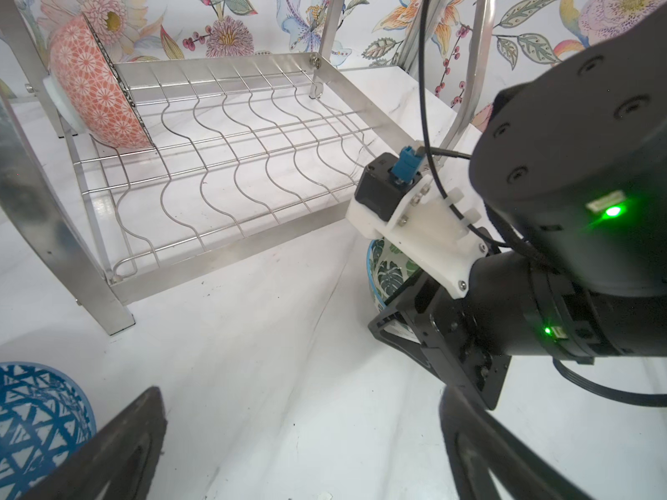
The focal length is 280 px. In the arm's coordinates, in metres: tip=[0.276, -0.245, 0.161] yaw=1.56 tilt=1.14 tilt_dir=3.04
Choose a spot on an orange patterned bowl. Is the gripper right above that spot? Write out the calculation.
Orange patterned bowl: pixel (94, 105)
Going straight down, the gripper lands at: (262, 446)
Gap right in the picture ≈ -0.170 m
Gap up in the picture ≈ 0.219 m
Picture right, in the arm's axes = (cos(yaw), sin(yaw)) = (cos(1.56), sin(1.56)) = (0.011, 1.000)
Picture up, in the arm's axes = (-sin(yaw), cos(yaw)) = (-1.000, 0.011)
Move = gap right × picture right + gap up × picture up = -0.170 × (0.011, 1.000) + 0.219 × (-1.000, 0.011) = (-0.221, -0.168) m
Goal = tip + move = (0.276, -0.245) + (-0.221, -0.168) = (0.055, -0.413) m
Length of the move = √((-0.221)² + (-0.168)²) = 0.278 m
Lined up (within 0.02 m)? 0.278 ≥ 0.02, so no
